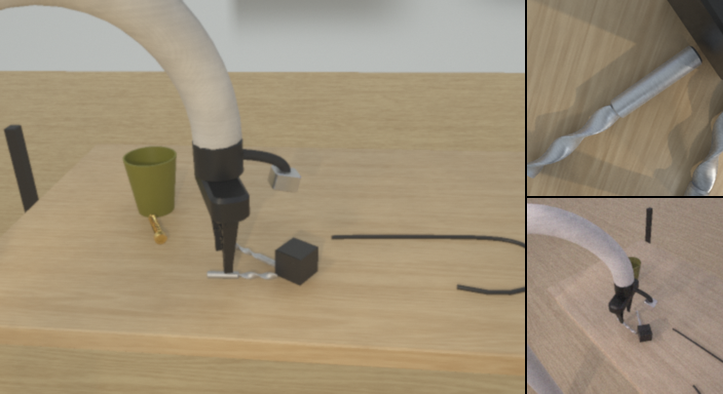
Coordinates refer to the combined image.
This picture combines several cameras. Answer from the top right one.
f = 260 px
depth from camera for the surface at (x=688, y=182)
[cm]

about 12.1 cm

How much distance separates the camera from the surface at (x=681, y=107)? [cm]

about 11.2 cm

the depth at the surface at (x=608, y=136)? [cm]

about 11.6 cm

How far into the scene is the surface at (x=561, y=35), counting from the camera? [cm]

about 10.5 cm

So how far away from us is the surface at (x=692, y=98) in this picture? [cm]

about 11.1 cm

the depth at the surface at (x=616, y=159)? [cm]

about 11.9 cm

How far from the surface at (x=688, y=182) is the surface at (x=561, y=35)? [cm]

about 8.6 cm

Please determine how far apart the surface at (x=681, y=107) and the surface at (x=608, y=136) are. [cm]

about 3.4 cm

